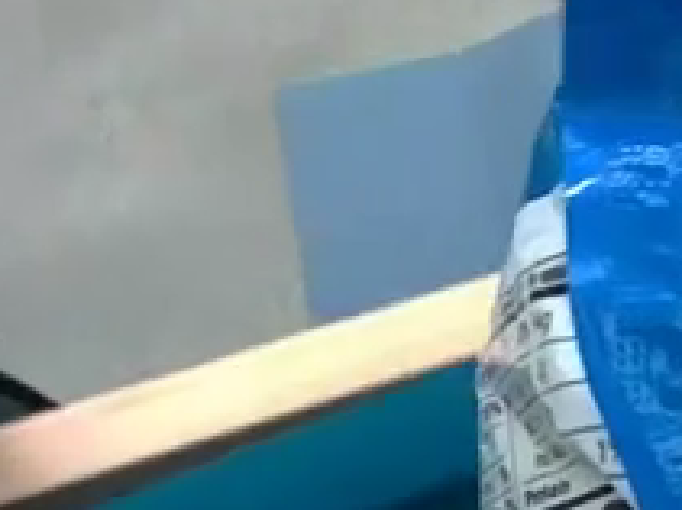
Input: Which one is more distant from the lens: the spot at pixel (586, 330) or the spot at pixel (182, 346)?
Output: The spot at pixel (182, 346) is deeper.
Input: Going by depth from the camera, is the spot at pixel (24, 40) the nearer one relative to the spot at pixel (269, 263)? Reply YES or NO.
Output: NO
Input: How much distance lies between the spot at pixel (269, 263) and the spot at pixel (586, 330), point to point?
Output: That's roughly 110.0 cm.
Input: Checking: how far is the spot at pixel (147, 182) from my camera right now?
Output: Somewhere near 126.1 cm.
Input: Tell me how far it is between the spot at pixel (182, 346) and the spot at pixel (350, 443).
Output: It comes to 99.1 cm.
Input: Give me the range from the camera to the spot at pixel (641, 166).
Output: Around 9.5 cm.
